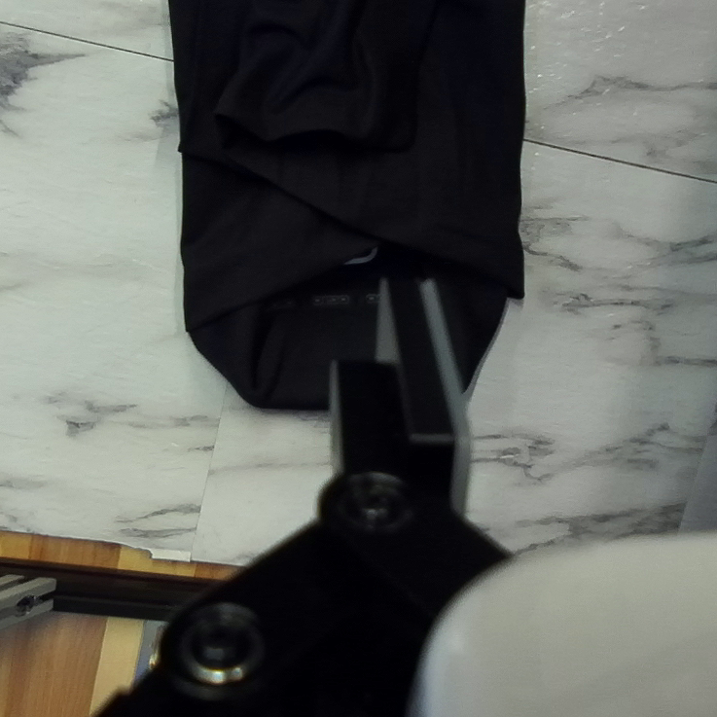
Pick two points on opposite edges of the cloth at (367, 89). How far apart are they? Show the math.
Actual size ~ 18.6 cm
Edges: (177, 89), (522, 89)
Apparent size = 522 - 177 = 345 px
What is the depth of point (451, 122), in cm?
54.1
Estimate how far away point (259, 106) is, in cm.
50.6
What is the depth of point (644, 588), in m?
0.076
